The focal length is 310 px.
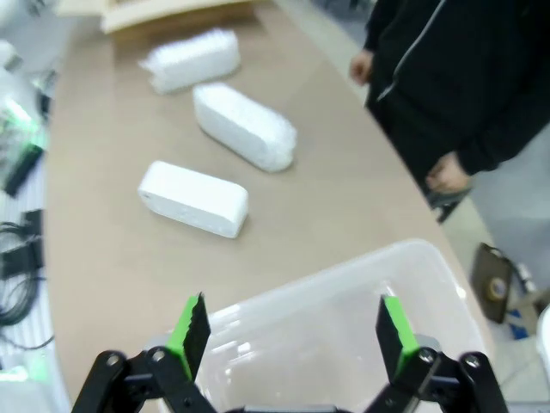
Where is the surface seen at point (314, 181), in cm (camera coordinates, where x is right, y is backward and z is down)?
(5.8, -47.2, -4.7)

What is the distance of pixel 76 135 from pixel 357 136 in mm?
511

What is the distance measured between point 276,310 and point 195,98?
0.324m

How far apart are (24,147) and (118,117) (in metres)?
0.397

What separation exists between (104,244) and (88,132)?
0.233 m

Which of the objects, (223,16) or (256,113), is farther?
(223,16)

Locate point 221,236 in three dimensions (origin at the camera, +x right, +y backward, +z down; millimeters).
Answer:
(-74, -417, 32)

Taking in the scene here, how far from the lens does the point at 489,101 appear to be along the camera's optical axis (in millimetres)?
485

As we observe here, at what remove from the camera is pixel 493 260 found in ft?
4.567

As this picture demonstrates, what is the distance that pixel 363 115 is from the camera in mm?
547

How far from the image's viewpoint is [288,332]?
1.209 feet

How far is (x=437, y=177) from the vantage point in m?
0.648

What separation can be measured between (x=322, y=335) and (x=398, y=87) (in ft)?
1.748

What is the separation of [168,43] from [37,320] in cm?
65.8

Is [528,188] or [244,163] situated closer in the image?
[244,163]

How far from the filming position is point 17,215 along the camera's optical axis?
550 mm

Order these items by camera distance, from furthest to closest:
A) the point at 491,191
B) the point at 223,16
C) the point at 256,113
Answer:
the point at 491,191 → the point at 223,16 → the point at 256,113

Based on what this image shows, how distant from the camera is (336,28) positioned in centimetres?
220.7

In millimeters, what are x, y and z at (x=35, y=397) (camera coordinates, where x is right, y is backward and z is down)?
(-423, -358, 326)

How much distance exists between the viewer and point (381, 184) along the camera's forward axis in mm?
481

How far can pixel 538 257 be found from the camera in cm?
149.2

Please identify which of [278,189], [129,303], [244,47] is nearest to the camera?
[129,303]
